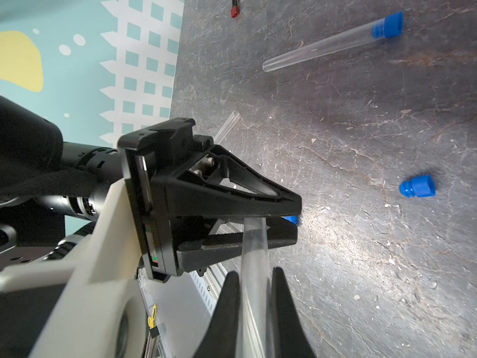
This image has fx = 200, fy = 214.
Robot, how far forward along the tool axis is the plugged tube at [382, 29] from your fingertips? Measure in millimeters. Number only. 148
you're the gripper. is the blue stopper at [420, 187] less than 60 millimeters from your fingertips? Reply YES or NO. NO
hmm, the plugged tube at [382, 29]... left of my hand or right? right
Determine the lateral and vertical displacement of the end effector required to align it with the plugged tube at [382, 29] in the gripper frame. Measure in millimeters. 115 right, 115 up
